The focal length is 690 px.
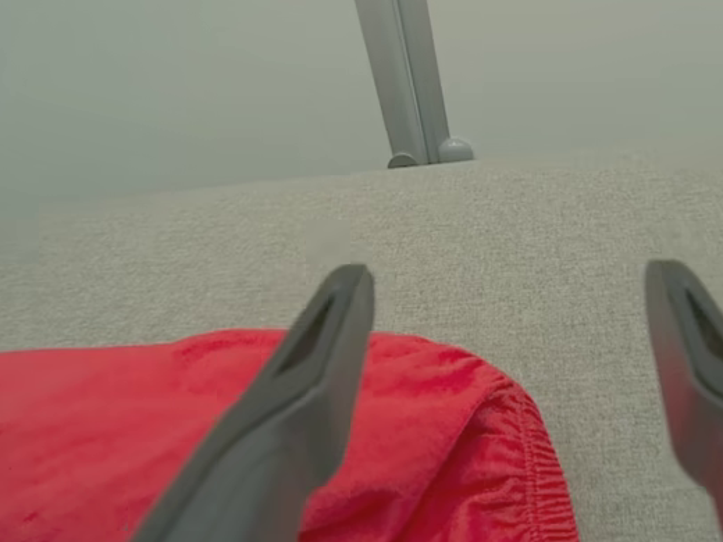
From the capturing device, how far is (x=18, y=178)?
909 millimetres

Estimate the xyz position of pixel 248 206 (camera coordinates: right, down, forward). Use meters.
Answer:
(-0.072, -0.042, 0.465)

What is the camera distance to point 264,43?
2.424ft

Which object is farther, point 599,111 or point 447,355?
point 599,111

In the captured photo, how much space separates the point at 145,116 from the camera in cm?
82.1

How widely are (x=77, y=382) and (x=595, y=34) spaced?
23.13 inches

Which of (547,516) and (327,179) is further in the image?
(327,179)

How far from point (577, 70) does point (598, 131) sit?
7.5cm

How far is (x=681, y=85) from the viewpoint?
672 millimetres

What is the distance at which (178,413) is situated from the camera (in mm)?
249

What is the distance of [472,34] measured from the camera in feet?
2.281

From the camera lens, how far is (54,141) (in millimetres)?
865

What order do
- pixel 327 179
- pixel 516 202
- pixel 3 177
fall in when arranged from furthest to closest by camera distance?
pixel 3 177
pixel 327 179
pixel 516 202

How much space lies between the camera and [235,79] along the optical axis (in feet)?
2.525

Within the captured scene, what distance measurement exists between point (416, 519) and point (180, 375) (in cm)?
11.7

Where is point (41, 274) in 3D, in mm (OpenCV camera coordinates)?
(-187, 1, 443)

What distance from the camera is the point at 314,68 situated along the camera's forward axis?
0.744 m

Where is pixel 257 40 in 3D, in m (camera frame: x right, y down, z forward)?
(-0.107, -0.242, 0.739)

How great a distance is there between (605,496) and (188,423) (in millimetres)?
141

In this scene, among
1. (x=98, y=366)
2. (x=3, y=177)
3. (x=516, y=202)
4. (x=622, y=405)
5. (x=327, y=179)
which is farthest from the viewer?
(x=3, y=177)

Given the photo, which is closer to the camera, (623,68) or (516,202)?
(516,202)

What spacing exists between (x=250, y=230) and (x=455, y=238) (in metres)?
0.132

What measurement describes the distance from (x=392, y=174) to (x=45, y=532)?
0.996 feet
